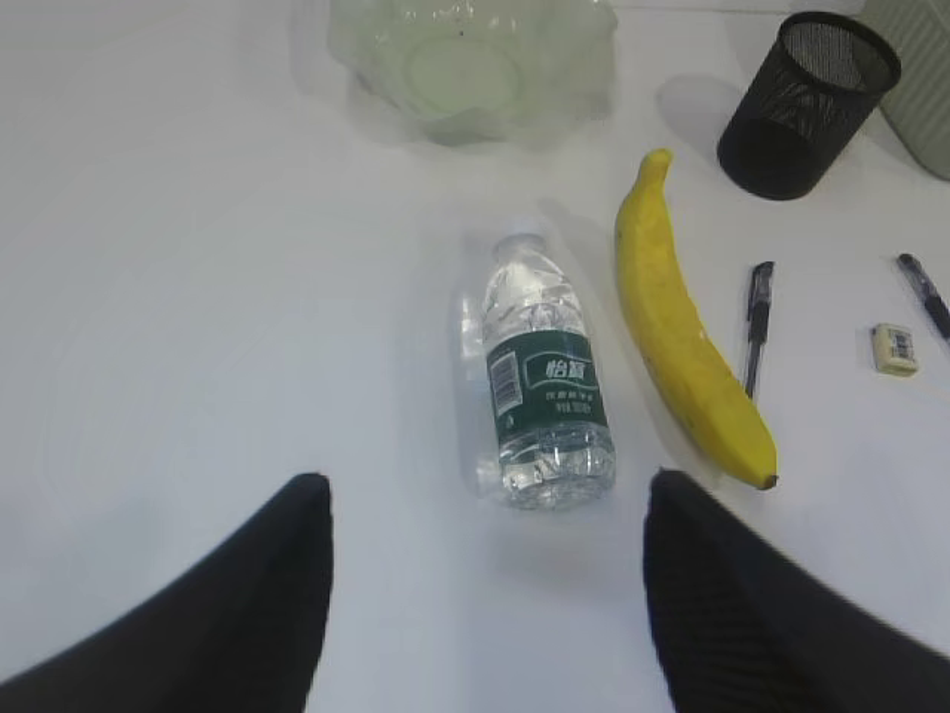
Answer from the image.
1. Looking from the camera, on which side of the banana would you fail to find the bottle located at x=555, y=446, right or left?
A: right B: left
A
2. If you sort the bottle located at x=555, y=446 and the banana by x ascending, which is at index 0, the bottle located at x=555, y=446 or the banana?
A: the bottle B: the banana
A
